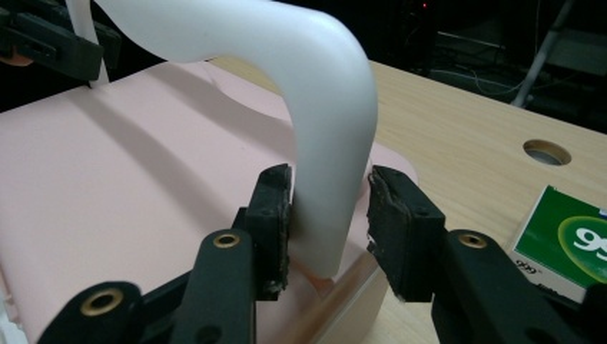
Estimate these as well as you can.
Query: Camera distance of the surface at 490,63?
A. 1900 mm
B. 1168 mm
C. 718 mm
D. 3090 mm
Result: A
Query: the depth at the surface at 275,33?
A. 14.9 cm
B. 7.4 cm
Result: B
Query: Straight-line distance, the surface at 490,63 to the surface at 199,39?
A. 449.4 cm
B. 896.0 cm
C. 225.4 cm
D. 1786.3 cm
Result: C
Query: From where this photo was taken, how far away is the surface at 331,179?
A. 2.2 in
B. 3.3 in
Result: B
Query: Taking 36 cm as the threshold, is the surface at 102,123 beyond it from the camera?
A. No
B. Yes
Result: A
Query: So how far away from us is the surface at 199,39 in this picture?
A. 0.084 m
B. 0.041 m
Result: A
